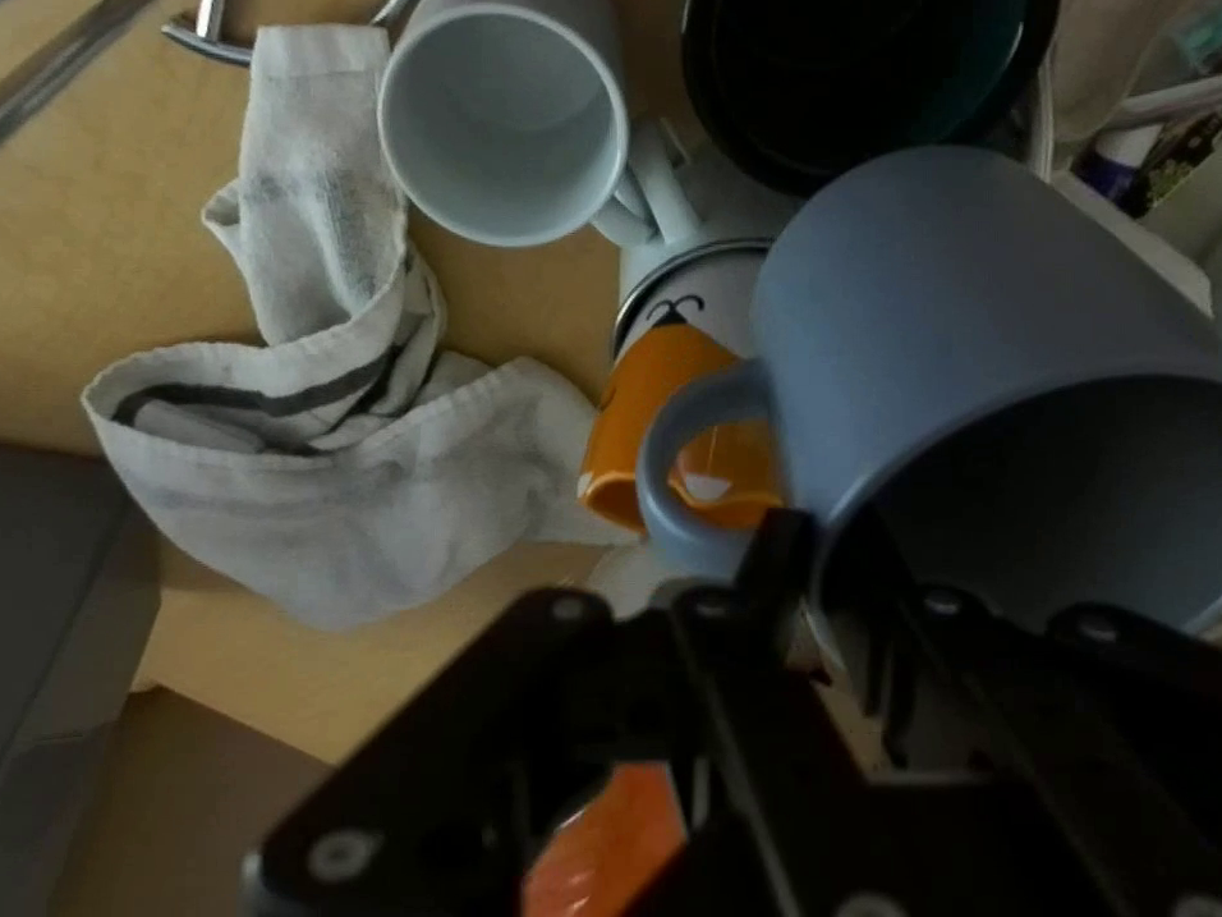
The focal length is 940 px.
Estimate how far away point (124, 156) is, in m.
0.377
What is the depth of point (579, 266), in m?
0.411
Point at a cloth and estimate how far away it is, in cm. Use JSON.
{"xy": [384, 495], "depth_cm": 44.9}
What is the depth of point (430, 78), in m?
0.318
